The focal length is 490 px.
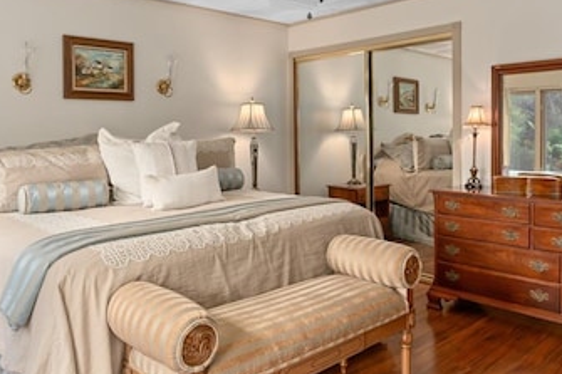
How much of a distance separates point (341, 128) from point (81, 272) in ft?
12.0

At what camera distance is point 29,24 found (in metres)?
3.54

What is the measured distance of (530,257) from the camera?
3.33 meters

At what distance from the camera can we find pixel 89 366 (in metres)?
1.89

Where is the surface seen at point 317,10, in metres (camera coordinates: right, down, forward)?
(0.36, -1.77, 4.84)

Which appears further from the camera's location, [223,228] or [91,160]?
[91,160]

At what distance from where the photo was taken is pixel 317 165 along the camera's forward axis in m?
5.41

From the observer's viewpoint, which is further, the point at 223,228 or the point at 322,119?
the point at 322,119

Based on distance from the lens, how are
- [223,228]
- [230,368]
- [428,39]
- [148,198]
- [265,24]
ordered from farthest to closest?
[265,24] → [428,39] → [148,198] → [223,228] → [230,368]

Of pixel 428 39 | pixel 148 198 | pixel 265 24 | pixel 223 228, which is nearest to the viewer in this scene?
pixel 223 228

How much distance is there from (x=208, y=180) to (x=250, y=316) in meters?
1.40

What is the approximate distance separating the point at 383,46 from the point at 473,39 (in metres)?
0.87

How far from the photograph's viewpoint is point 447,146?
4314 millimetres

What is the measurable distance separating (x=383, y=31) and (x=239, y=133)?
173 cm

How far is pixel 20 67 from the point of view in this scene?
3.52 m

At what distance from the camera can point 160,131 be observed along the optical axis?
3591 mm

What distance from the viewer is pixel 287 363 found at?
1952mm

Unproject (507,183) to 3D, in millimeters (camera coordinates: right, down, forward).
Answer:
(1593, -37, 3604)

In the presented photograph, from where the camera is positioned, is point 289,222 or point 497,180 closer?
point 289,222

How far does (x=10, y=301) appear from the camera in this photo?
79.1 inches

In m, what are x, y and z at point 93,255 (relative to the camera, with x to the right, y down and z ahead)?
(-0.76, 0.27, 1.97)

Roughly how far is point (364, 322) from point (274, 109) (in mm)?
3489

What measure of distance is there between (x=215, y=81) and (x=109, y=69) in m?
1.13
